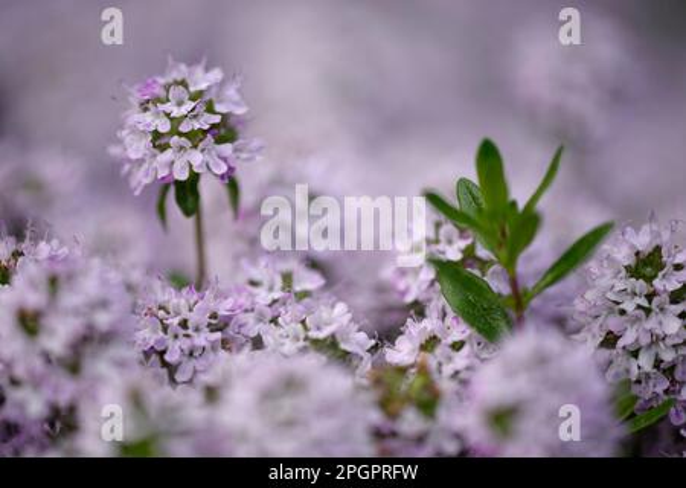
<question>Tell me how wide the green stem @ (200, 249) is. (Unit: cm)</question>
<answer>0.1 centimetres</answer>
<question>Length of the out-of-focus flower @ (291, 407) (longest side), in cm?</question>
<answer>1.4 centimetres</answer>
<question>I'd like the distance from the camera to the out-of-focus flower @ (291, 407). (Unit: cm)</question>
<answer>12.8 centimetres</answer>
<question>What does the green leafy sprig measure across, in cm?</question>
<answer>1.9 centimetres</answer>
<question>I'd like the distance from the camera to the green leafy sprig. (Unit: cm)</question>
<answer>14.7 centimetres</answer>
